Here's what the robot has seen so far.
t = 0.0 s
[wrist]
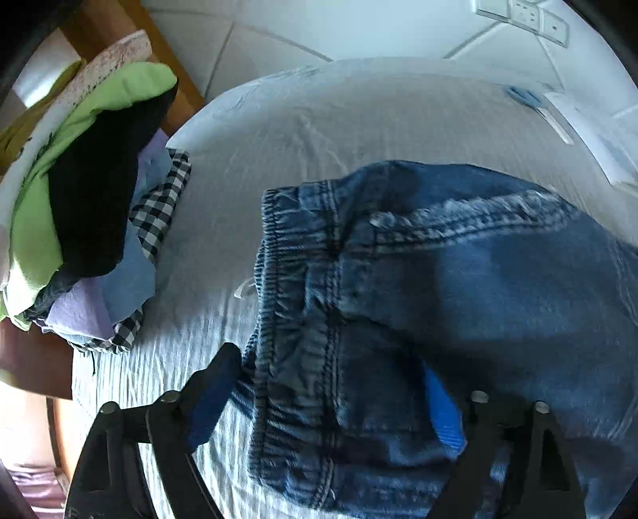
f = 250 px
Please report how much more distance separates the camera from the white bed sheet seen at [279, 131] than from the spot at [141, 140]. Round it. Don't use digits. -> Nine centimetres.
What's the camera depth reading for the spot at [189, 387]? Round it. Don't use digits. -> Seven centimetres.
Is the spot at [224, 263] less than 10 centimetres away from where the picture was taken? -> No.
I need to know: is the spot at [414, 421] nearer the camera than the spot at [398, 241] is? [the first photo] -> Yes.
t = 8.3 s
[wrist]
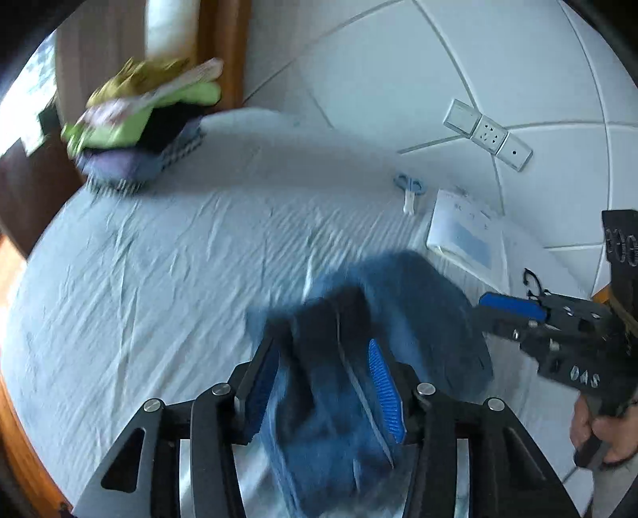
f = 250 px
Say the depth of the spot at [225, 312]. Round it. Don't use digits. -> Twenty-five centimetres.
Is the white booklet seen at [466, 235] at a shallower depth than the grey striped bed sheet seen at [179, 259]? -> No.
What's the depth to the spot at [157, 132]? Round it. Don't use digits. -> Twenty-seven centimetres.
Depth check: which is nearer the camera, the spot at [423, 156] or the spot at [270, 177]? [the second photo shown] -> The spot at [270, 177].
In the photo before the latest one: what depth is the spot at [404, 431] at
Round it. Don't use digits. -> Nine centimetres.
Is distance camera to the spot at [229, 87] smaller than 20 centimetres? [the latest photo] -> No.
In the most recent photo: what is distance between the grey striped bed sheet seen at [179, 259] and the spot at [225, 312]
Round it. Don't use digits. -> Ten centimetres.
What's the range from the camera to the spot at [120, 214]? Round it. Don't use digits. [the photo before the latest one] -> Eleven centimetres.
